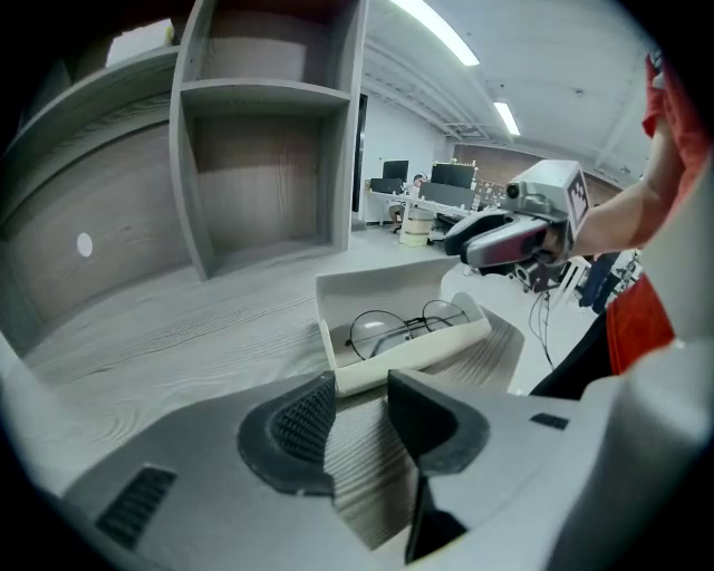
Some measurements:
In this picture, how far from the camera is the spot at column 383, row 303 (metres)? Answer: 0.156 metres
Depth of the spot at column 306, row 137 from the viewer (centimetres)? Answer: 27.8 centimetres
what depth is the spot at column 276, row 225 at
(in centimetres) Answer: 34.7 centimetres
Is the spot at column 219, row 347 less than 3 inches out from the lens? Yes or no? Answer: no
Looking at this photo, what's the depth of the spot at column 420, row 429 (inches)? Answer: 2.7 inches
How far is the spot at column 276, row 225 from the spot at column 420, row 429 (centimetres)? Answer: 41.3 centimetres
